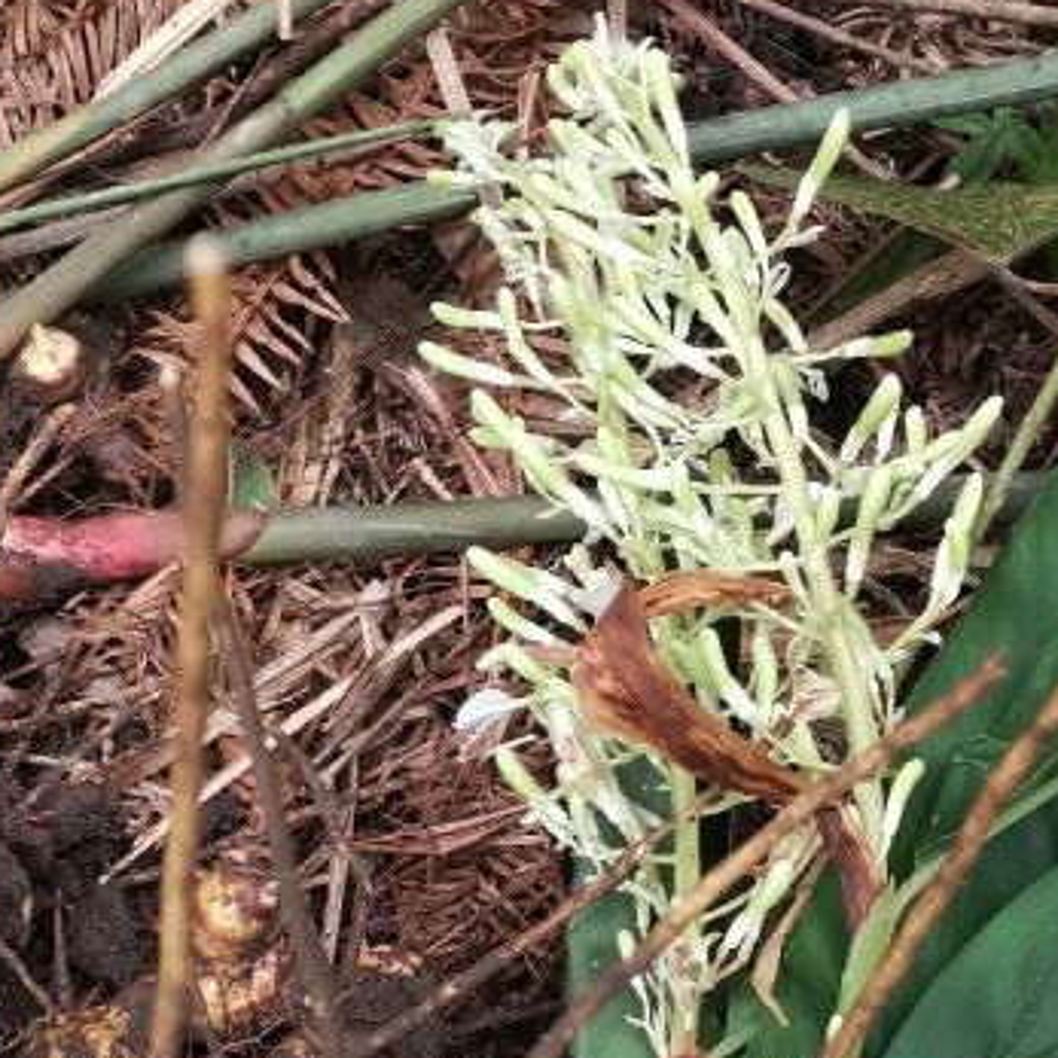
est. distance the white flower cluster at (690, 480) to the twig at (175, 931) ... 0.239 m
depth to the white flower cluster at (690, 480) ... 0.582 m
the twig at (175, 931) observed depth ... 0.387 m
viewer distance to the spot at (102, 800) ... 0.732 m
